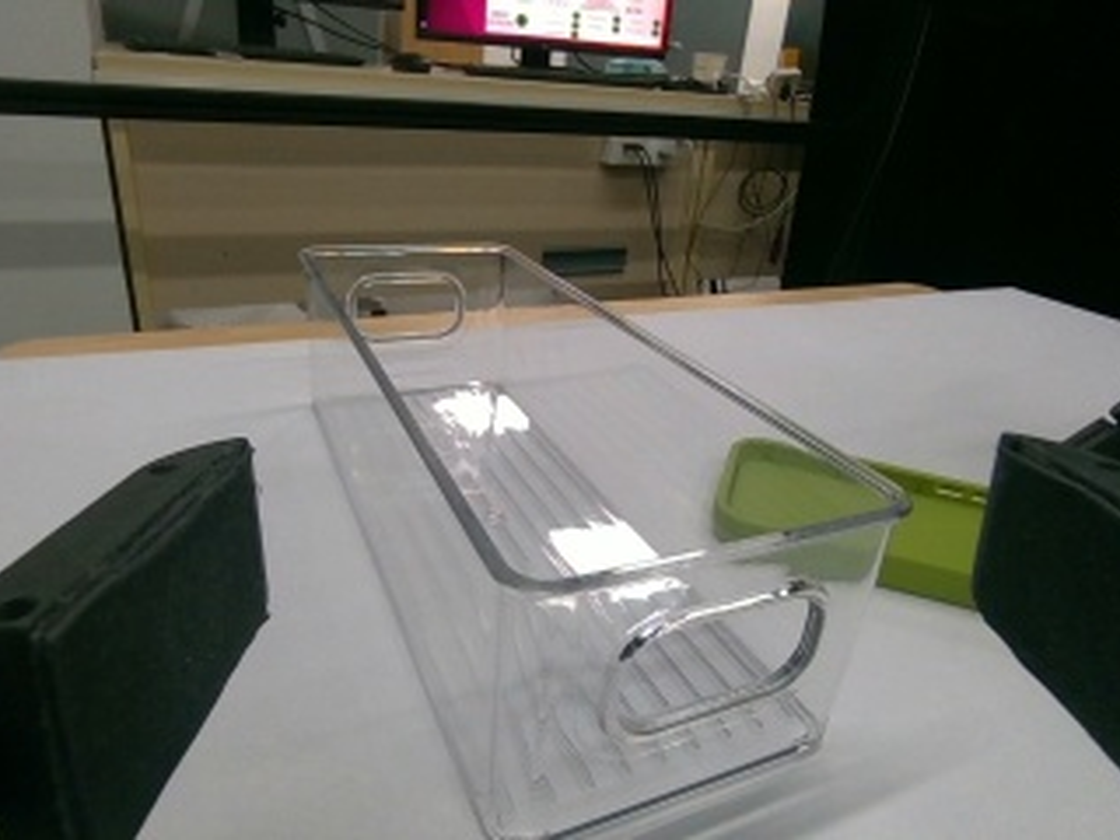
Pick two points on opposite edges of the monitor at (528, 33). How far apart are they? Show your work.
Physical size ≈ 61.3 cm
Endpoints: (418, 33), (666, 33)
Size in pixels = 666 - 418 = 248 px
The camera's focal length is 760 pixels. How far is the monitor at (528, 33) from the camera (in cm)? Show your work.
Depth = focal length × physical size / size in pixels = 760 × 61.3 / 248 = 187.9 cm
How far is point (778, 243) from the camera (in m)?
1.933
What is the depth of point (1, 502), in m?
0.278
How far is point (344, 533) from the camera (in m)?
0.277
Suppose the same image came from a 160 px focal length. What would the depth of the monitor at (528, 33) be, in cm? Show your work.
Depth = focal length × physical size / size in pixels = 160 × 61.3 / 248 = 39.5 cm
